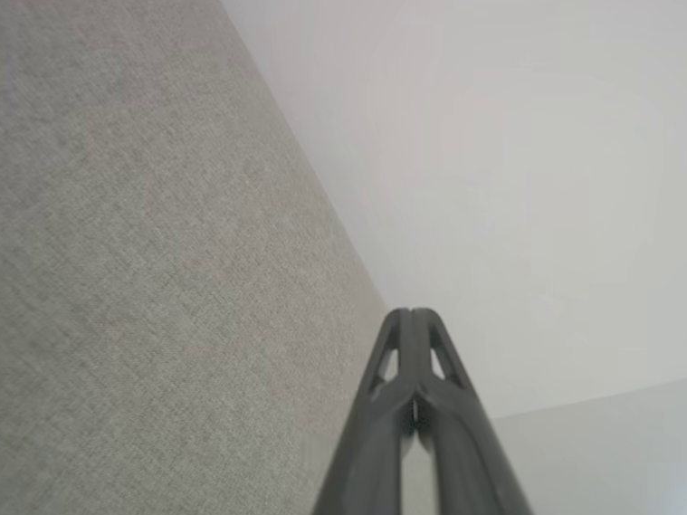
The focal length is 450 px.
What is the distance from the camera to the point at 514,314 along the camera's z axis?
67.8 centimetres

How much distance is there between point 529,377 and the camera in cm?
75.4

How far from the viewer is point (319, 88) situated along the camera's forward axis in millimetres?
543

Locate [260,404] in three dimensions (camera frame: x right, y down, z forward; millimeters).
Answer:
(-42, 76, 241)

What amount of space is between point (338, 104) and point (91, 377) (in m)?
0.449

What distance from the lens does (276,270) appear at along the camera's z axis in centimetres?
29.7

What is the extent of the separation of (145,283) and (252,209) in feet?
0.347

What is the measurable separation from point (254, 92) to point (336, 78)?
0.189 meters

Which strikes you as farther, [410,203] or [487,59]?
[410,203]

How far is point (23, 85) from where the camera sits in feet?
0.612

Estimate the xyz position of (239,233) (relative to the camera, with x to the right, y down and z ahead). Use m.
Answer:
(-0.060, -0.014, 0.274)

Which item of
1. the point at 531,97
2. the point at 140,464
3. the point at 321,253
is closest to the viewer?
the point at 140,464

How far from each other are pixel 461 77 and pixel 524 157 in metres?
0.125

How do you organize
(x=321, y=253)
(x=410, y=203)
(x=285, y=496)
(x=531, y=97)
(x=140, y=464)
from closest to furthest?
(x=140, y=464)
(x=285, y=496)
(x=321, y=253)
(x=531, y=97)
(x=410, y=203)

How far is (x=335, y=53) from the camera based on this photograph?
1.677 ft

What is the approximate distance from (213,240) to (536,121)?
1.324 ft

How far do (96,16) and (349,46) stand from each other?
1.050 ft

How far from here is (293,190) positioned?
0.364m

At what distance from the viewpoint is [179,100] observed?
272mm

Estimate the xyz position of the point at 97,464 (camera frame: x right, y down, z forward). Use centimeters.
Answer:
(-8.5, 7.2, 16.6)

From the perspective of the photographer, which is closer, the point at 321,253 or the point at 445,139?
the point at 321,253

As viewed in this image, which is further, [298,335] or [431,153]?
[431,153]

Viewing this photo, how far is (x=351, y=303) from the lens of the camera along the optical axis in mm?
386
